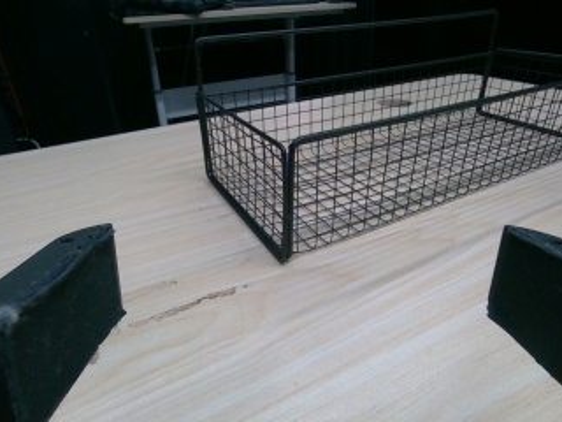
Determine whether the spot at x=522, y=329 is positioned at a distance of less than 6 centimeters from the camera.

nope

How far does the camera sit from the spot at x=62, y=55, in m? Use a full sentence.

The depth of the spot at x=62, y=55 is 1.358 meters.

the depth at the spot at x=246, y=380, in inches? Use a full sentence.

From the lens, the spot at x=246, y=380 is about 6.7 inches away.

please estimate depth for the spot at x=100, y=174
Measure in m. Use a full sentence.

In camera coordinates, the spot at x=100, y=174 has a depth of 0.367 meters.

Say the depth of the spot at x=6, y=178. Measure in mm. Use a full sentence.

The spot at x=6, y=178 sits 367 millimeters from the camera.

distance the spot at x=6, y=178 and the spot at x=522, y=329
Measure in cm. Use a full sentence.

As the crow flies, the spot at x=6, y=178 to the spot at x=522, y=329 is 43.6 centimeters.

